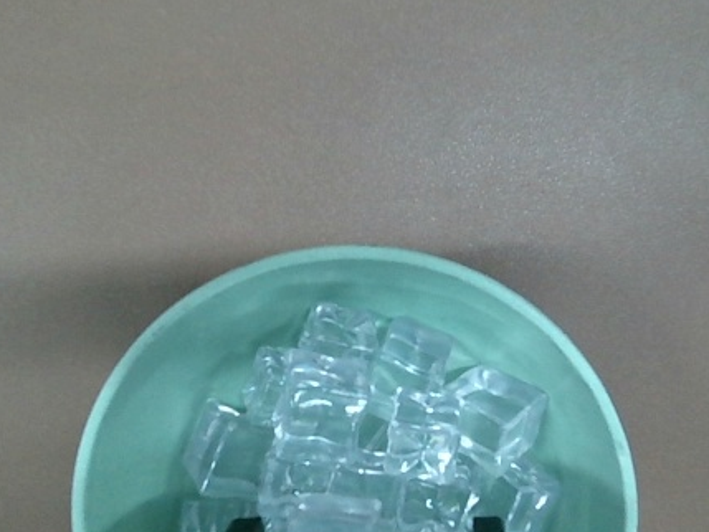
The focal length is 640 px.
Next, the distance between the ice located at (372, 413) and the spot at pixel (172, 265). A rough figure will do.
roughly 8 cm

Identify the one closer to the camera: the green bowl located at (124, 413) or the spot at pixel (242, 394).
The green bowl located at (124, 413), it seems.

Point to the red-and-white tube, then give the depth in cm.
I can't find the red-and-white tube in this picture.

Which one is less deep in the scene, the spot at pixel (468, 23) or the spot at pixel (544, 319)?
The spot at pixel (544, 319) is nearer.

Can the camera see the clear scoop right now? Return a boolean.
False

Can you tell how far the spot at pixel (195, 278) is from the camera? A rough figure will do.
Depth: 21 cm.

